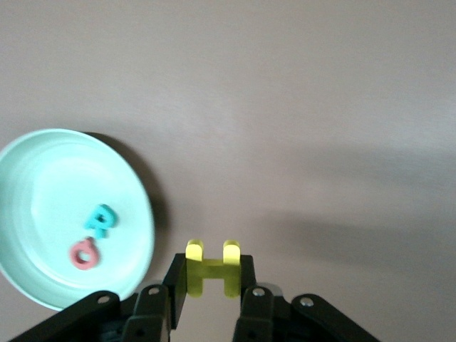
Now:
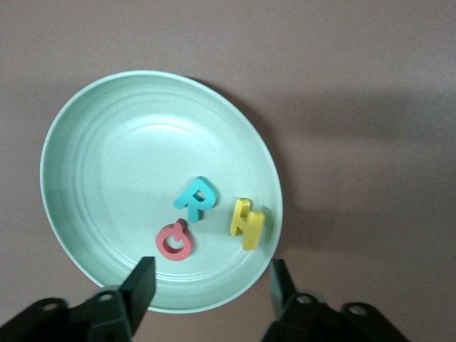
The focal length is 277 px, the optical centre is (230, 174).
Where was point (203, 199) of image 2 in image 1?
[105, 221]
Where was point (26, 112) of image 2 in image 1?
out of view
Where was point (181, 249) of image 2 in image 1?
[89, 260]
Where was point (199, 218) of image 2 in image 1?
[102, 236]
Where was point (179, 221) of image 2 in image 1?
[88, 238]
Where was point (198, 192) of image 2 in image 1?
[101, 216]
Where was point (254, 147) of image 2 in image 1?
[136, 184]
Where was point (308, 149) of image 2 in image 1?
[179, 188]
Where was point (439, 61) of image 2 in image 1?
[256, 134]
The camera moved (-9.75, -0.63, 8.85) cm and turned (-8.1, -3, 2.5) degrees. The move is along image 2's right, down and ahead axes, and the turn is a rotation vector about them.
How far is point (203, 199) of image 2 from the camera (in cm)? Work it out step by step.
In image 1: (105, 221)
Lens distortion: small
Without the rotation = (105, 221) rotated by (8.1, 3, -2.5) degrees = (125, 186)
Parallax in x = 125 - 203 = -78 px
Pixels from centre = 125 - 230 = -105 px
Depth = (focal length · move right - pixels from centre · move ahead) / parallax = (277 · (-9.75) - (-105) · 8.85) / (-78) = (-2700.75 - (-929.25)) / (-78) = -1771.5 / (-78) = 22.7 cm
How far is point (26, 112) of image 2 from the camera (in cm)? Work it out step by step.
In image 1: out of view, so can't triangulate
Depth ≈ 24.6 cm
